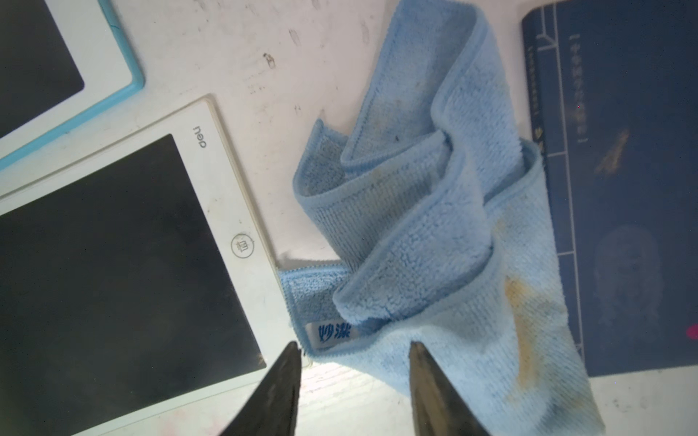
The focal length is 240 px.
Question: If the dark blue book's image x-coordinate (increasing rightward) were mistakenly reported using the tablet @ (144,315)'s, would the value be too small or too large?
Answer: too small

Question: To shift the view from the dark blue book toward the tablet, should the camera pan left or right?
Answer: left

